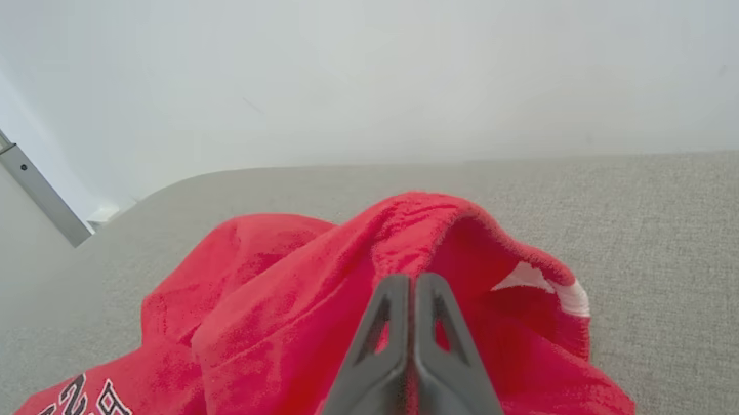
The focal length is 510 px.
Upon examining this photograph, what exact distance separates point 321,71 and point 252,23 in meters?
0.10

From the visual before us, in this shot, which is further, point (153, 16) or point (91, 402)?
point (153, 16)

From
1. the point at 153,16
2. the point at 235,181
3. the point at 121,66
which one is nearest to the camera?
the point at 235,181

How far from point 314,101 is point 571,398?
0.54m

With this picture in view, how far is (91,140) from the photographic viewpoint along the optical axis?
95.2 cm

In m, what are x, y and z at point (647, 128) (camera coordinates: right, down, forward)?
(0.258, -0.074, 0.444)

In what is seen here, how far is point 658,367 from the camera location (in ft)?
0.58

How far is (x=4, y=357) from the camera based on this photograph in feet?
1.25

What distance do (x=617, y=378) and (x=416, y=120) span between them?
1.397 ft

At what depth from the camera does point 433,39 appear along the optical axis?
0.51 meters

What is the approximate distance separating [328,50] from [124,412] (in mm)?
452

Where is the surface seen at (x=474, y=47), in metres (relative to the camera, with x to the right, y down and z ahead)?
(0.102, -0.156, 0.489)

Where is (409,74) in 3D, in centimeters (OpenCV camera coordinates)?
(4.4, -14.2, 54.4)

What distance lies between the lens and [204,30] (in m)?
0.66

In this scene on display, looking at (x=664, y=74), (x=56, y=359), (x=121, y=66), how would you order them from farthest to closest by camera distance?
(x=121, y=66) → (x=664, y=74) → (x=56, y=359)

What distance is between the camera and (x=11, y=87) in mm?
980

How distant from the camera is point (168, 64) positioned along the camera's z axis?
0.73 metres

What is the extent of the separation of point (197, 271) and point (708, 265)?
26.7 centimetres

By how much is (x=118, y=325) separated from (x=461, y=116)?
0.37 m

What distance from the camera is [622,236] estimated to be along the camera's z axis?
245 mm

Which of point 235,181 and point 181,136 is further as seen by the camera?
point 181,136

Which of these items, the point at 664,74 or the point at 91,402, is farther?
the point at 664,74

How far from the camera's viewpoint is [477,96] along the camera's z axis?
1.695 ft
